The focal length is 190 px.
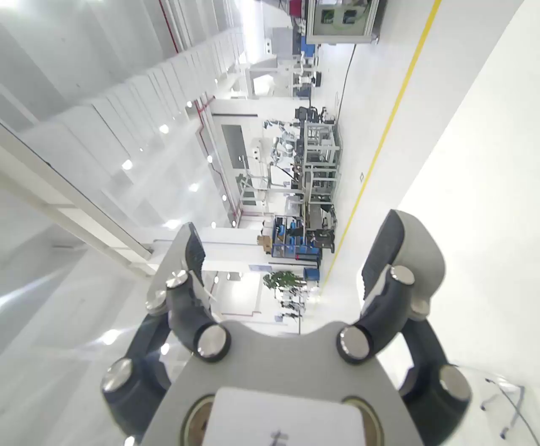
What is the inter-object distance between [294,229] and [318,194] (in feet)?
3.77

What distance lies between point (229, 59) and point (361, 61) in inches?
180.57

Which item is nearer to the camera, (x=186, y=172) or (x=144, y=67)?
(x=144, y=67)

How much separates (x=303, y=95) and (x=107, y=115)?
5254mm

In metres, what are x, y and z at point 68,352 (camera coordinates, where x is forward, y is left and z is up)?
(3.515, 4.123, -2.704)

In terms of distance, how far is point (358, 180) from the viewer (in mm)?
2983

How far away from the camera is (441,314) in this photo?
1.328 ft

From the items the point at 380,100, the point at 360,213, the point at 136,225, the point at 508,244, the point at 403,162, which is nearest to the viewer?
the point at 508,244

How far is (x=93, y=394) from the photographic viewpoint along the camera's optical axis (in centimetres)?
368.0

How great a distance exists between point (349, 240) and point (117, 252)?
524.2 cm

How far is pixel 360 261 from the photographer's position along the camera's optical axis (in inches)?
108.15

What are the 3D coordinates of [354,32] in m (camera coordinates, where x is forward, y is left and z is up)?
(2.354, -0.856, 2.202)

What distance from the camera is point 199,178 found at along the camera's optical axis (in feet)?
20.75

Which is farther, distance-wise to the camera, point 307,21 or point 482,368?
point 307,21

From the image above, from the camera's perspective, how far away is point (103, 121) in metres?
3.08

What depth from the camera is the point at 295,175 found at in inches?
189.14

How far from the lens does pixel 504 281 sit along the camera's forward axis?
28.7 centimetres

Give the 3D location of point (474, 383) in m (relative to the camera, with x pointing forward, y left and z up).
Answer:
(0.325, -0.328, -0.304)

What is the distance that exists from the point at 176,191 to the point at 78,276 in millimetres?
2704

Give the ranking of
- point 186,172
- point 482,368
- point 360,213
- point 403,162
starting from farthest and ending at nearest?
1. point 186,172
2. point 360,213
3. point 403,162
4. point 482,368

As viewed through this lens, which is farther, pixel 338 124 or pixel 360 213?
pixel 338 124

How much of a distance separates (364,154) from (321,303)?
13.989 feet

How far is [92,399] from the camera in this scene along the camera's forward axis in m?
3.63
